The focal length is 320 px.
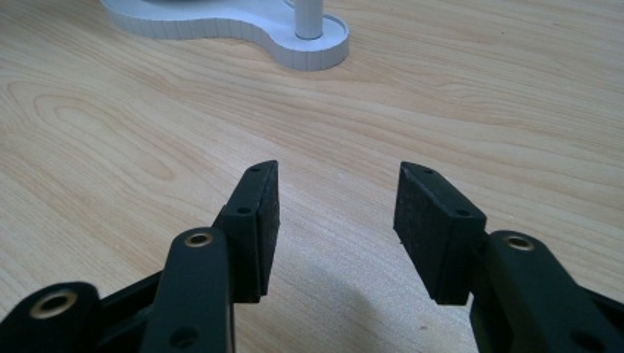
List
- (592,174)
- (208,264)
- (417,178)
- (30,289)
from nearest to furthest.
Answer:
(208,264)
(417,178)
(30,289)
(592,174)

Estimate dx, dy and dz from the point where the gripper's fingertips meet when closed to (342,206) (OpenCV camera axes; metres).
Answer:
(0.006, 0.008, 0.040)

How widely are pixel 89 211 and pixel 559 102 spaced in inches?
10.94

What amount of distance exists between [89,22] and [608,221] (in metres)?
0.38

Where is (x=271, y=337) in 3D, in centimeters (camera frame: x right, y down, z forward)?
(-1.5, 5.9, 11.6)

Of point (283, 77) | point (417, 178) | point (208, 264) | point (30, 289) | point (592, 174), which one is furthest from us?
point (283, 77)

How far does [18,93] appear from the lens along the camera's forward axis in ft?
0.68

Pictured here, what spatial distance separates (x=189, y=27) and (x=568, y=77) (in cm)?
28.0

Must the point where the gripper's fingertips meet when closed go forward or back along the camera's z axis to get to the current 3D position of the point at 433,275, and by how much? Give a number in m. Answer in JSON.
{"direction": "back", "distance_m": 0.032}

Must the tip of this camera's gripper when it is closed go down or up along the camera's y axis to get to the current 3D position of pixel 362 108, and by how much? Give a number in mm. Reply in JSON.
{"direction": "up", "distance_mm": 49}

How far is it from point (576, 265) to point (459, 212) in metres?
0.10

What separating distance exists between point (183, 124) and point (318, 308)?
0.13 metres

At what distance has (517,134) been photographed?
0.607ft

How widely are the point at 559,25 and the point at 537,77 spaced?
0.09 meters

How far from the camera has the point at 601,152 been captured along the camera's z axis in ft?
0.58

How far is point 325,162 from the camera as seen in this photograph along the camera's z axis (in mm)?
170

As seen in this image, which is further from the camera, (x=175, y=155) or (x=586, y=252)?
(x=175, y=155)

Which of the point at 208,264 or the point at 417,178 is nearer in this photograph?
the point at 208,264

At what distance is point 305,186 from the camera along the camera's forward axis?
0.16 m

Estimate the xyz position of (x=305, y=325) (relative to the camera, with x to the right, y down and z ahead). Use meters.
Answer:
(-0.002, 0.056, 0.119)

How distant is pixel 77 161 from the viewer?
0.17 metres

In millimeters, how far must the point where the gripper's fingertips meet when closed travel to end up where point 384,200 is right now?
51

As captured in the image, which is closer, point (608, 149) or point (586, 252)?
point (586, 252)

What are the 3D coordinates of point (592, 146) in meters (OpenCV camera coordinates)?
(0.158, -0.017, 0.179)

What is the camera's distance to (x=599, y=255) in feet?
0.45

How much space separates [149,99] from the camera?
0.669 feet

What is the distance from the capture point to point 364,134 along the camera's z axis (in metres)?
0.18
